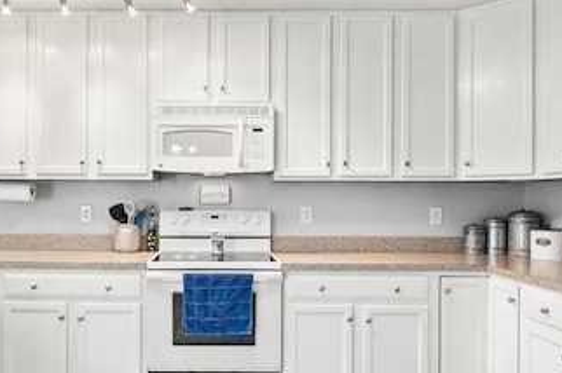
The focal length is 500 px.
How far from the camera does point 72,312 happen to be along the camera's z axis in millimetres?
2752

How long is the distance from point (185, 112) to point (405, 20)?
4.92ft

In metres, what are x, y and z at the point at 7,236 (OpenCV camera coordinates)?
(-1.91, 0.35, 3.29)

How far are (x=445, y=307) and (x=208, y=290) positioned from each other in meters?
1.37

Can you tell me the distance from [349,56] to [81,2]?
5.55 ft

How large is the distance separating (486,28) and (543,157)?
0.87 meters

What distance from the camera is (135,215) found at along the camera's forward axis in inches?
132

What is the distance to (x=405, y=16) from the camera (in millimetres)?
3361

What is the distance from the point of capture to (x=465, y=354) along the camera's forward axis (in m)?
3.00

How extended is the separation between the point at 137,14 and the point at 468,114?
85.2 inches

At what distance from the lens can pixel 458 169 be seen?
3.37 m

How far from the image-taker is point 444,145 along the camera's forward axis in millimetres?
3360

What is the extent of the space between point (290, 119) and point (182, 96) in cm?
70

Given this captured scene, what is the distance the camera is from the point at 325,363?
2.91 meters

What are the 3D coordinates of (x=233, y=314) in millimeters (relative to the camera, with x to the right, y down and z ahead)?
(-279, 722, 2775)

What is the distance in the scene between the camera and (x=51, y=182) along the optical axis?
3370 millimetres

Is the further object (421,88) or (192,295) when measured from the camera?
(421,88)

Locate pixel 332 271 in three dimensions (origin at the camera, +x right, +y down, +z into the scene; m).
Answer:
(0.28, 0.49, 2.94)

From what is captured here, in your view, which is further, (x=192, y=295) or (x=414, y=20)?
(x=414, y=20)

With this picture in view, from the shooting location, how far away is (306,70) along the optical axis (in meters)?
3.28

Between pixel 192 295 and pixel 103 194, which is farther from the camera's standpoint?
pixel 103 194
